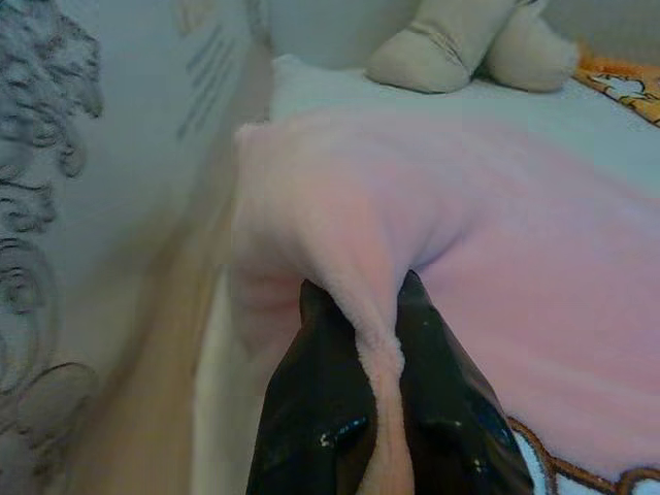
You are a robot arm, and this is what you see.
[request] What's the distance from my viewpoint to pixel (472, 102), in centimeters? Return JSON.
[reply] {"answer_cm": 89.9}
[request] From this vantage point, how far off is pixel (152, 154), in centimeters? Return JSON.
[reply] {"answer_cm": 30.0}
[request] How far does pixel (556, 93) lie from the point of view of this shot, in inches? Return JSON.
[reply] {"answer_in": 39.0}
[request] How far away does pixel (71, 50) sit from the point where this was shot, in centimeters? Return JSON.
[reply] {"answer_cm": 21.9}
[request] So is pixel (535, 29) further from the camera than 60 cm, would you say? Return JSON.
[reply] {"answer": true}
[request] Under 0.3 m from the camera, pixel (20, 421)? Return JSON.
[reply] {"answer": true}
